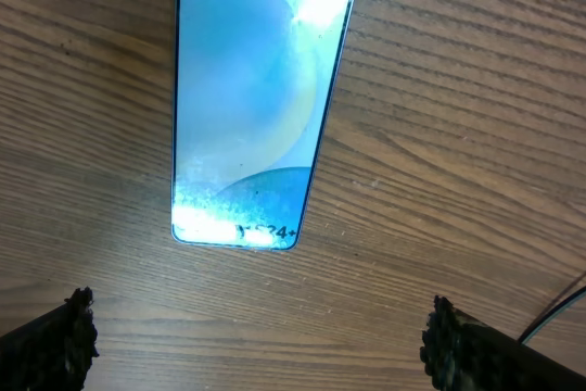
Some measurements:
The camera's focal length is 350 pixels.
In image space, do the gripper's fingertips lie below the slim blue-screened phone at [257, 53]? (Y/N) Y.
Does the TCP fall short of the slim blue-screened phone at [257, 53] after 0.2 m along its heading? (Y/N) N
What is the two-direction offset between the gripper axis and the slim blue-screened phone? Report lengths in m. Approximately 0.002 m to the left and 0.060 m up.
